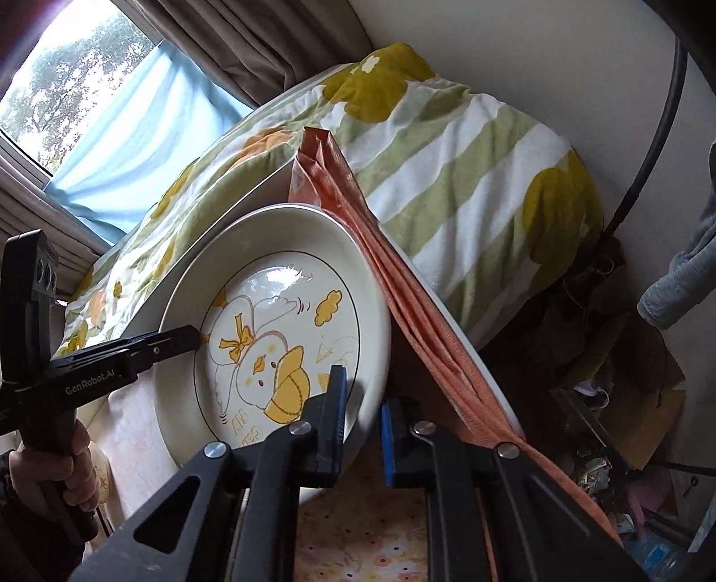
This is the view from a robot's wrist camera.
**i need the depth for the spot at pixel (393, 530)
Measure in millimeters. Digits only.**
98

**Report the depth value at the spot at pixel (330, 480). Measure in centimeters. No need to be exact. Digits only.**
6

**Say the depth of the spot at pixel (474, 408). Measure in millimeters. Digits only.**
75

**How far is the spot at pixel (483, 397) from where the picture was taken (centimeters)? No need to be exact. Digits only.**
7

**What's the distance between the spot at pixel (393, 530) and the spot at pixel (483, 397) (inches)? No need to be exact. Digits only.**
3

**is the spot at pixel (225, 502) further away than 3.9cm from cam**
yep

